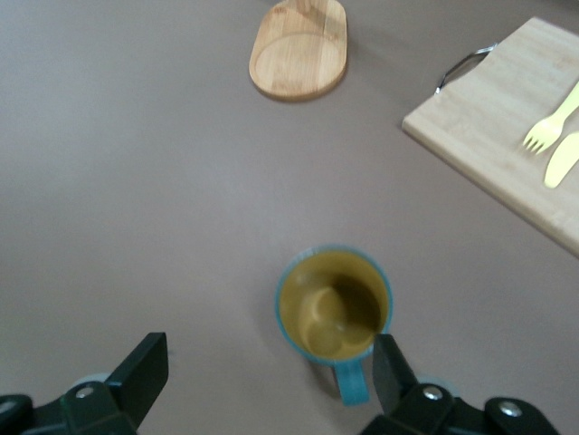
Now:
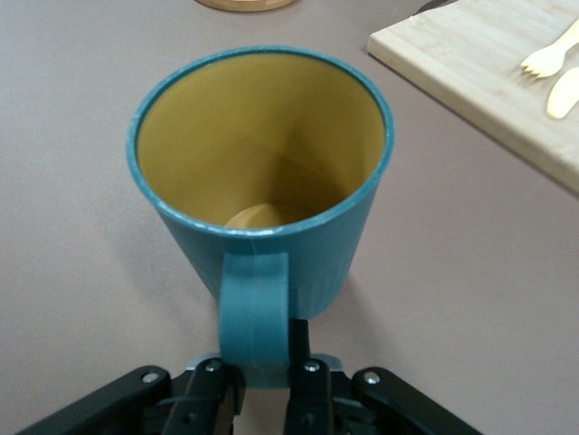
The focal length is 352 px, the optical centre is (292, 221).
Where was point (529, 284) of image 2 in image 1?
[522, 323]
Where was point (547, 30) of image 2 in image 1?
[554, 90]
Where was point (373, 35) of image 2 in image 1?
[405, 119]
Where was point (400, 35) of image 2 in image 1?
[427, 116]
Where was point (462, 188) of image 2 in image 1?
[477, 251]
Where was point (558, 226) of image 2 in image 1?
[548, 276]
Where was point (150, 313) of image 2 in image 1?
[282, 355]
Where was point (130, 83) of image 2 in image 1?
[233, 184]
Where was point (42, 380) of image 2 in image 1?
[234, 396]
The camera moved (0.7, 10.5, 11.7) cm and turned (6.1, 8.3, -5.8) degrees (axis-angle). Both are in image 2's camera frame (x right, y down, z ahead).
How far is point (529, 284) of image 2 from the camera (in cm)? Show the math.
Same point in image 1: (522, 323)
Lens distortion: small
With the camera's turn undone = (522, 323) rotated by (-6.1, -8.3, 5.8) degrees = (450, 375)
Parallax in y = 375 − 284 = 91 px
Pixels from centre = 375 − 221 = 154 px
Depth = (focal length × move down − pixels from centre × move ahead) ÷ parallax = (352 × 10.5 − 154 × 11.7) ÷ 91 = (3696 − 1801.8) ÷ 91 = 1894.2 ÷ 91 = 20.8 cm
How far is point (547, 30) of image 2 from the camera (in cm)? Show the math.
Same point in image 1: (554, 90)
Lens distortion: small
With the camera's turn undone = (554, 90) rotated by (-6.1, -8.3, 5.8) degrees = (485, 162)
Parallax in y = 162 − 30 = 132 px
Pixels from centre = 162 − 221 = -59 px
Depth = (focal length × move down − pixels from centre × move ahead) ÷ parallax = (352 × 10.5 − (-59) × 11.7) ÷ 132 = (3696 − (-690.3)) ÷ 132 = 4386.3 ÷ 132 = 33.2 cm
